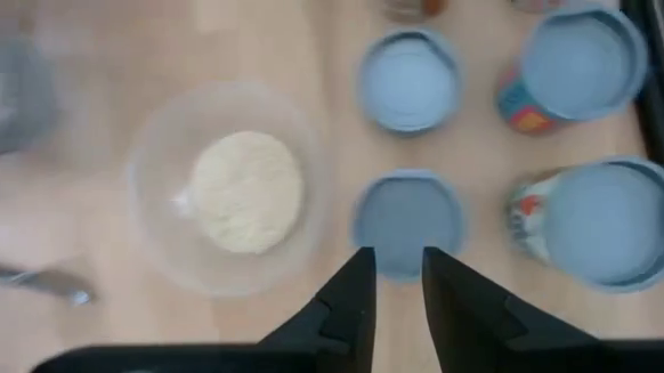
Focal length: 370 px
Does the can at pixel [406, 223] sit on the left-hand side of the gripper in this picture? No
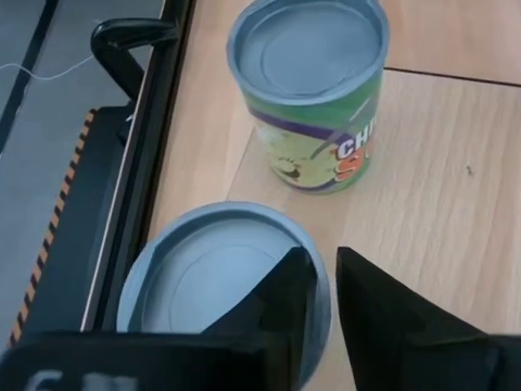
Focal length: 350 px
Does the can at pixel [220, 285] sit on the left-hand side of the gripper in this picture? Yes
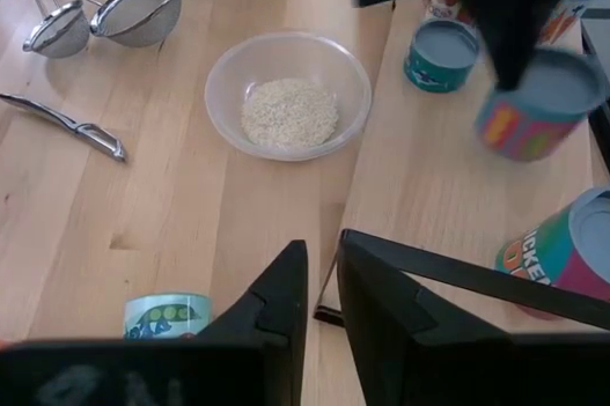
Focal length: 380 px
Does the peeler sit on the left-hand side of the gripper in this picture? Yes
